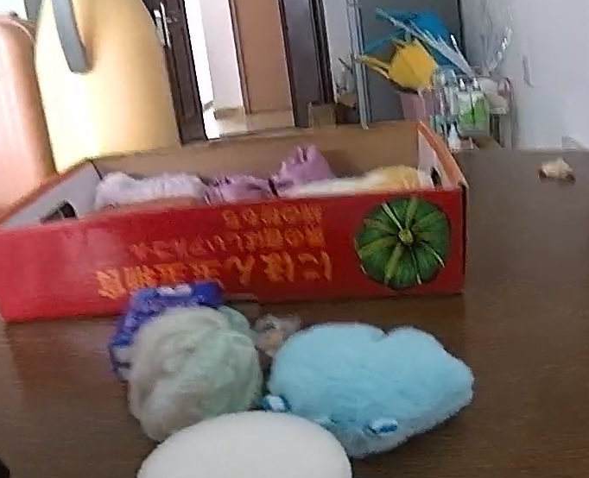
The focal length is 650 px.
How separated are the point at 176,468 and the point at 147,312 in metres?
0.24

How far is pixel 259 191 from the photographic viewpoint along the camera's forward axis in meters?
0.55

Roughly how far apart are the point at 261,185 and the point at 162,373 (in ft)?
0.96

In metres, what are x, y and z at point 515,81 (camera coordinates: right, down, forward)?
(0.760, -0.560, 2.094)

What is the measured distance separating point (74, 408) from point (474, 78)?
85.88 inches

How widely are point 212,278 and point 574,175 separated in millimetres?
435

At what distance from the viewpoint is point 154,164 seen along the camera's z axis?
61.1 centimetres

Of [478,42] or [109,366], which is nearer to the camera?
[109,366]

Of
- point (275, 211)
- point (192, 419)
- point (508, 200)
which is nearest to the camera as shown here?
point (192, 419)

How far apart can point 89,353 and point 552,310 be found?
0.935 feet

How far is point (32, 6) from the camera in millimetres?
2741

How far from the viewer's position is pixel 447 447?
263 mm

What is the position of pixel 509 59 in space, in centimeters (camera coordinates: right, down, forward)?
(75.8, -64.8, 212.9)

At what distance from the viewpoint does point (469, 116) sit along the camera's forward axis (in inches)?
82.42

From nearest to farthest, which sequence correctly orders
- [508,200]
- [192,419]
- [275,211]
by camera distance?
1. [192,419]
2. [275,211]
3. [508,200]

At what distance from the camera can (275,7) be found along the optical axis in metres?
4.93

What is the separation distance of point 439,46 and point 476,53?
0.31 meters

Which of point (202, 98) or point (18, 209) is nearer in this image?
point (18, 209)

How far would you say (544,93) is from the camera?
1752mm

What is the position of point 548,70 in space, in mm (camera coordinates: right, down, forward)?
(724, -500, 1702)

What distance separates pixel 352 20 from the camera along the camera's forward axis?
3110 mm

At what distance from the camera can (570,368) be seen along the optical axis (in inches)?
12.15

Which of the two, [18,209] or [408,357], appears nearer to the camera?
[408,357]
